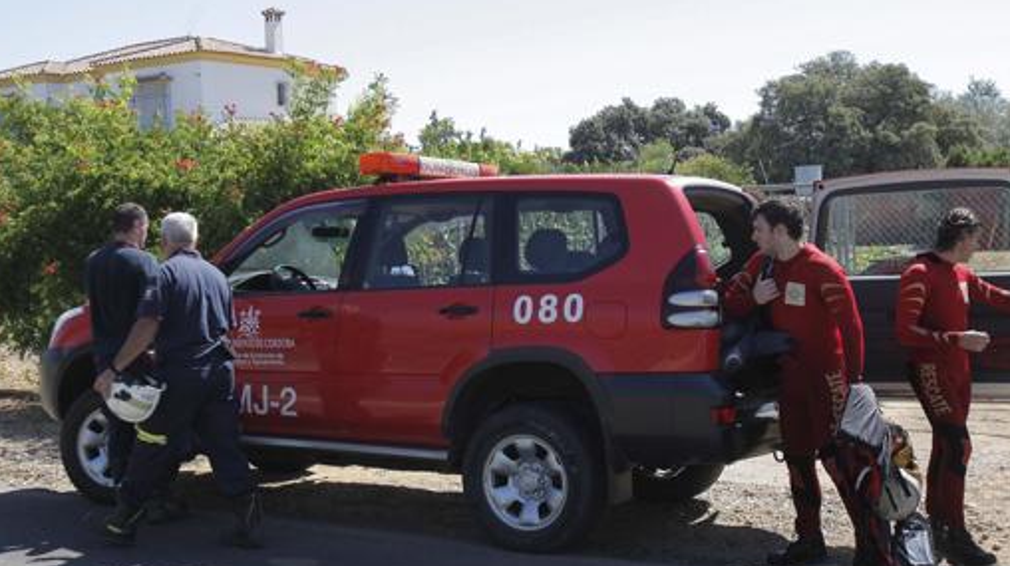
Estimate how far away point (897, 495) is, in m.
5.680
